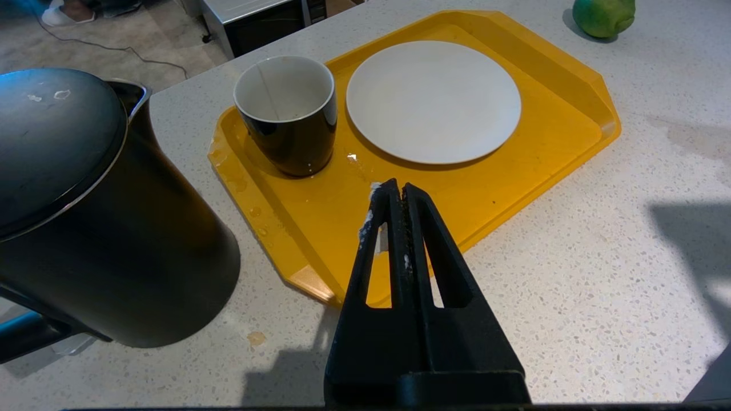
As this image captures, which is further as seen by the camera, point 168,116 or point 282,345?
point 168,116

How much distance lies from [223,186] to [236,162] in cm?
4.0

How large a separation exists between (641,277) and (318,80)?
357mm

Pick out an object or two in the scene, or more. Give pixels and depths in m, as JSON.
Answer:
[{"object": "kettle", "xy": [96, 205], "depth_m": 0.189}]

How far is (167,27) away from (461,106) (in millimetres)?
2193

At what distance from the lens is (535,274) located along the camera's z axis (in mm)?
344

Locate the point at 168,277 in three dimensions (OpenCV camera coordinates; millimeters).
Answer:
(-140, 47, 259)

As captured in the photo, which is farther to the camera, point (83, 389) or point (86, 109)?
point (83, 389)

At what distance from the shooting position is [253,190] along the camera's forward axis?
359 millimetres

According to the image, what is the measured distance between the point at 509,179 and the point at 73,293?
0.385m

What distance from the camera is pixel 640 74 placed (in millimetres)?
485

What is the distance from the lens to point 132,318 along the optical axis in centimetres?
26.4

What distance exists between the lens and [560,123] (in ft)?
1.443

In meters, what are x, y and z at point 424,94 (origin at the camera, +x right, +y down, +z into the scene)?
(0.071, -0.143, 0.456)

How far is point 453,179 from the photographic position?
39.9 centimetres

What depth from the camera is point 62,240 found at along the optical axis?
0.607 ft

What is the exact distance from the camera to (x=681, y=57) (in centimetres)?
50.3

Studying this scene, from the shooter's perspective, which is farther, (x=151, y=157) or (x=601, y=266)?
(x=601, y=266)
